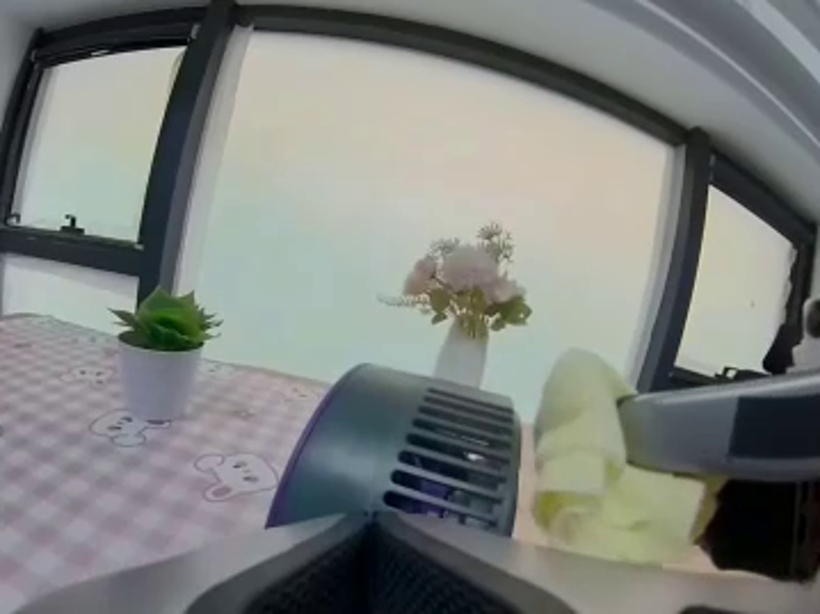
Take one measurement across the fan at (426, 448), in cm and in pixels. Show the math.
True size ~ 8.8 cm
Edges: (298, 444), (518, 452)
Apparent size = sqrt((518 - 298)**2 + (452 - 444)**2) = 220 px
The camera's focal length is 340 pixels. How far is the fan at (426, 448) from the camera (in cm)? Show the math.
Distance from the camera = focal length * true size / apparent size = 340 * 8.8 / 220 = 13.6 cm
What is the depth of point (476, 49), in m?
0.84
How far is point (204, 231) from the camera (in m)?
1.02
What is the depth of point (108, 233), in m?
1.02
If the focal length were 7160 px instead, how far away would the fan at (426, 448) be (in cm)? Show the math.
Distance from the camera = focal length * true size / apparent size = 7160 * 8.8 / 220 = 286.4 cm
